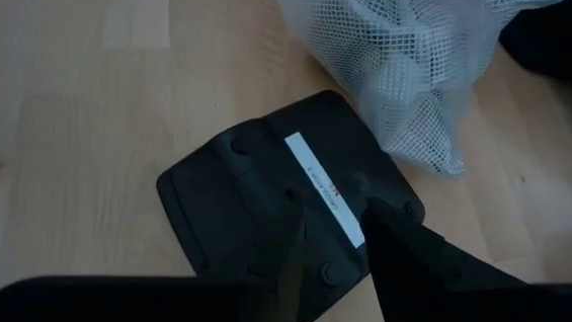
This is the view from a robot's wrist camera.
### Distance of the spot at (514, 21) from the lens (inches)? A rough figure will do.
12 in

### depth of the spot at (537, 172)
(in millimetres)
266 mm

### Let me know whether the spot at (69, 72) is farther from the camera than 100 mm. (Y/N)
Y

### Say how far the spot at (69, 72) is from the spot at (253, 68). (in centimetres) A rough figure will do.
12 cm

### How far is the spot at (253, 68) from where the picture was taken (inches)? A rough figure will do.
10 in

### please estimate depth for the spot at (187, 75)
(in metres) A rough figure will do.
0.24 m

